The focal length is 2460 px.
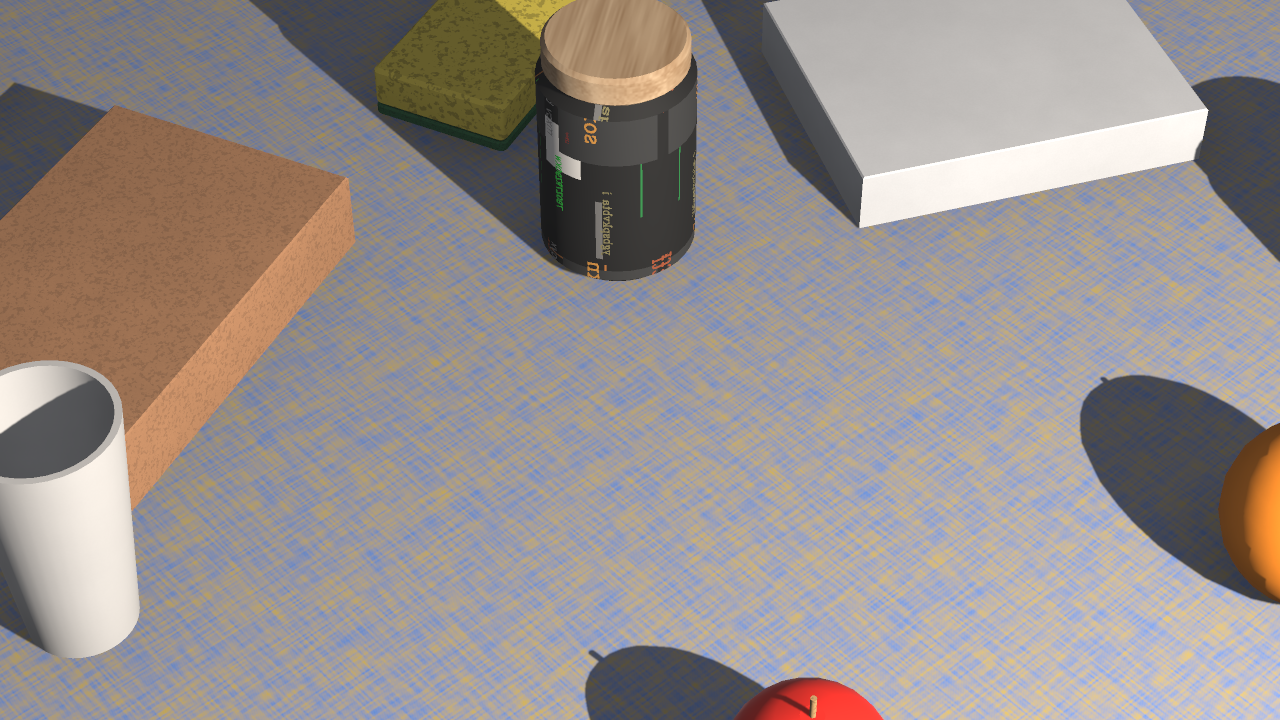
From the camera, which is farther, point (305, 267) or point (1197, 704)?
point (305, 267)

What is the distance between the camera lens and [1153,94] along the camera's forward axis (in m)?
1.202

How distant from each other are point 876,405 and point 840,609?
120 mm

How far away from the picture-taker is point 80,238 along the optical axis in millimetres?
1114

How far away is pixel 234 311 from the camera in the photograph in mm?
1081

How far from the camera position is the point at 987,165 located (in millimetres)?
1176

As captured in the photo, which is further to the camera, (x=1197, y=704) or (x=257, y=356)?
(x=257, y=356)

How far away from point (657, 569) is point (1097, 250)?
11.38 inches

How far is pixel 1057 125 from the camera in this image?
118.5 cm

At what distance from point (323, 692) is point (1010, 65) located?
0.479m

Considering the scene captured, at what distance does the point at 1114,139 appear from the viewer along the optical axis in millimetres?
1189

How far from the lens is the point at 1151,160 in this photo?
3.958 feet

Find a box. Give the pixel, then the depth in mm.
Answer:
(976, 97), 1201 mm

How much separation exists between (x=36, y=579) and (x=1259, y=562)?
1.577ft

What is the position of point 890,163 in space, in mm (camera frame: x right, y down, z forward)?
(119, -93, 1165)

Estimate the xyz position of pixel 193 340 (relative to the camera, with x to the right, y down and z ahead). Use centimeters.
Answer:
(-19.3, -0.8, 106.7)

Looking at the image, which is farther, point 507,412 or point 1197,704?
point 507,412

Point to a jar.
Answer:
(616, 137)

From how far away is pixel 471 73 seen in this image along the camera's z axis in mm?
1221
